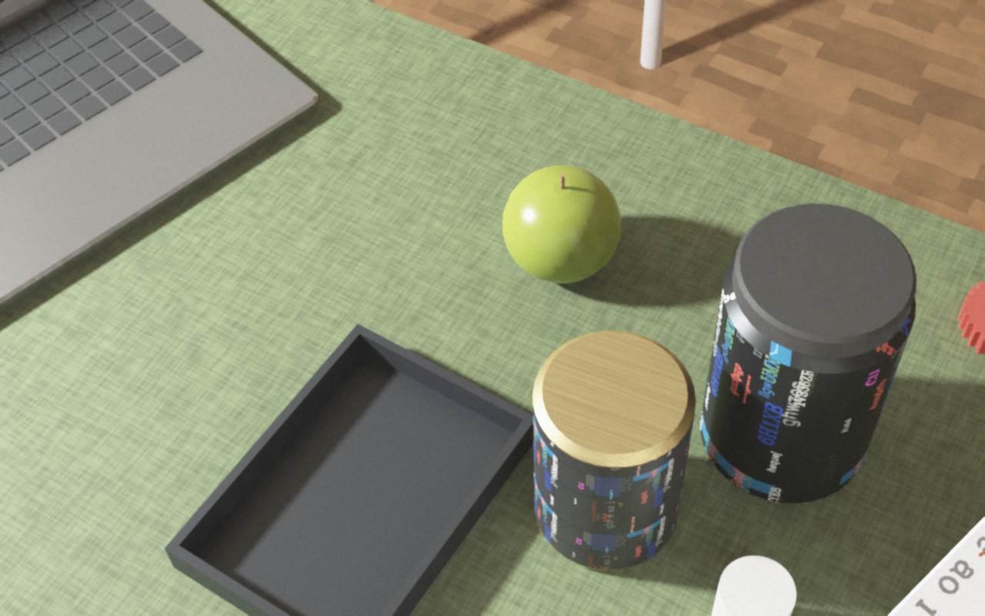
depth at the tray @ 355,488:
71.3 cm
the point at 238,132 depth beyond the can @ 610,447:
26.1 cm
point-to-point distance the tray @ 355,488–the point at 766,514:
21.4 cm
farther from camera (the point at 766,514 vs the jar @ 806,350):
the point at 766,514
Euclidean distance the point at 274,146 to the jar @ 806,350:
40.6 cm
